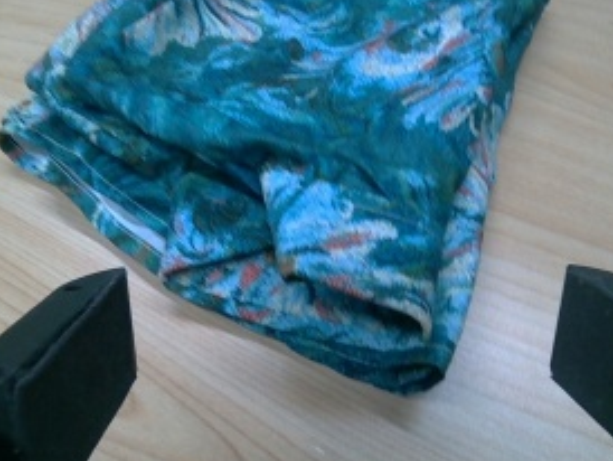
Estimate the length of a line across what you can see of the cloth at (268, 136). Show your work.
Real size ~ 19.8 cm
Edges: (27, 74), (488, 193)
Apparent size = sqrt((488 - 27)**2 + (193 - 74)**2) = 476 px
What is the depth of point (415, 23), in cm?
23.0
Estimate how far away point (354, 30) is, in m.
0.24
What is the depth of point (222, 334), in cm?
16.7
